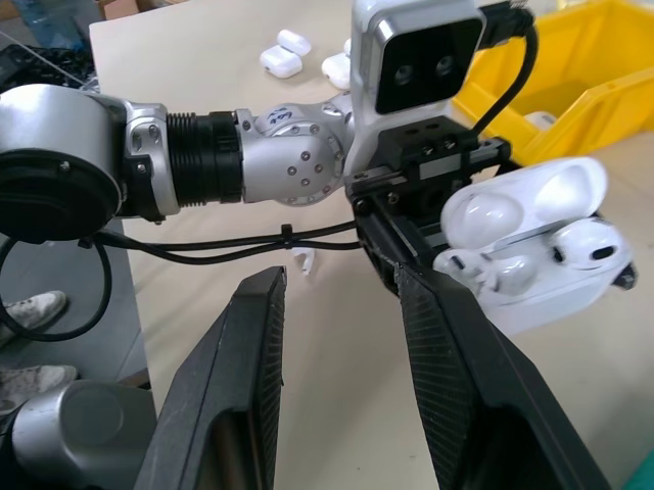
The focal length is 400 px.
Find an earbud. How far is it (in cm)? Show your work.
Location: (589, 244)
Edges: (584, 218), (590, 269)
Apparent size = √((590 − 584)² + (269 − 218)²) = 51 px
Actual size ≈ 1.4 cm
Distance = focal length × actual size / apparent size = 400 × 1.4 / 51 = 11.0 cm
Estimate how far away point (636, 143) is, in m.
0.384
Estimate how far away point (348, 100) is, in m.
0.238
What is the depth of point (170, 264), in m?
0.333
